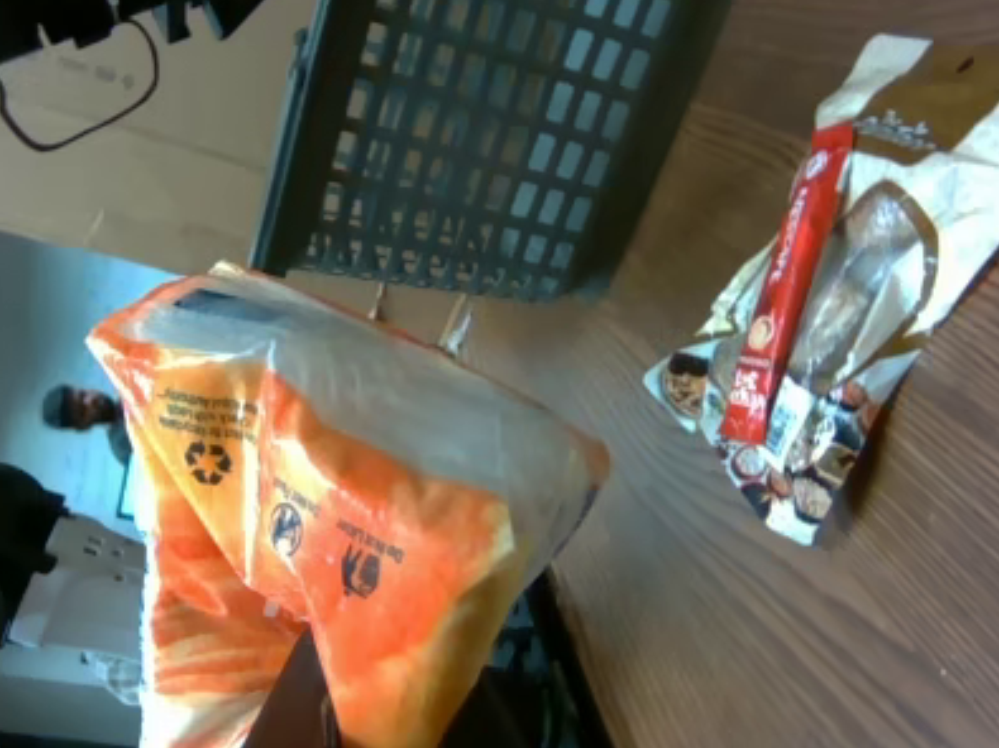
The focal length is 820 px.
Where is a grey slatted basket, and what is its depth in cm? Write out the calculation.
Position in the image: (499, 61)
Endpoints: (292, 77), (680, 117)
Apparent size = sqrt((680 - 292)**2 + (117 - 77)**2) = 390 px
Physical size ~ 28.1 cm
Distance from the camera = focal length * physical size / apparent size = 820 * 28.1 / 390 = 59.1 cm
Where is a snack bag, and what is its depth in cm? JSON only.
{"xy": [972, 117], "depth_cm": 33.1}
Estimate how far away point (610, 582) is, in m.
0.546
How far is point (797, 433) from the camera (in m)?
0.362
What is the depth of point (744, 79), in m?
0.530
